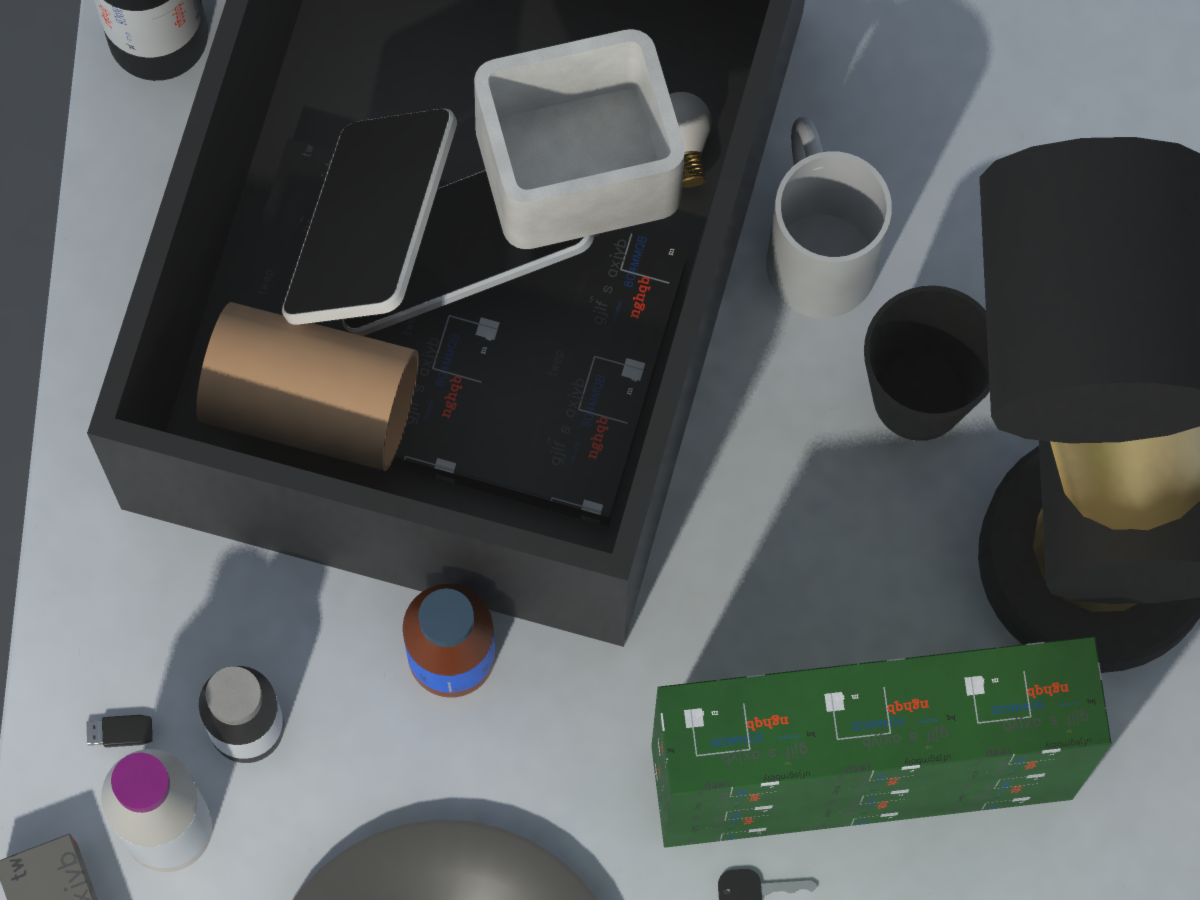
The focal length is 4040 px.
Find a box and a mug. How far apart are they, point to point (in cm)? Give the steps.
Box: pixel (878, 741), depth ≈ 211.6 cm
Mug: pixel (307, 386), depth ≈ 220.7 cm
Offset in the image plane ≈ 35.9 cm
Depth offset = 220.7 - 211.6 = 9.1 cm
Straight-line distance = √(offset in the image plane² + depth offset²) = √(35.9² + 9.1²) = 37.0 cm
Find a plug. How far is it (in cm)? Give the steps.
Pixel: (120, 731)
Opposite edges: (87, 733), (151, 729)
Span in the image = √((151 - 87)² + (733 - 729)²) = 64 px
Physical span ≈ 3.6 cm
Depth = focal length × physical span / span in the image = 4040 × 3.6 / 64 = 227.2 cm
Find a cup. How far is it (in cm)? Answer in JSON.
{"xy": [927, 360], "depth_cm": 234.5}
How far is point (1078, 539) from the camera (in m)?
2.101
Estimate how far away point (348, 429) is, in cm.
220.9
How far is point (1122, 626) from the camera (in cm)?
227.4
